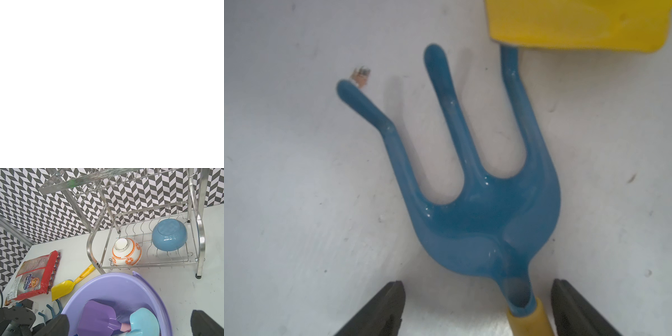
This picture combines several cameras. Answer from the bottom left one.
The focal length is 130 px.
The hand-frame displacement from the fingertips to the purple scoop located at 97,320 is 2.3 inches to the left, 7.4 inches down and 5.0 inches forward.
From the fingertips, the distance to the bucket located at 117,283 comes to 7.8 inches.
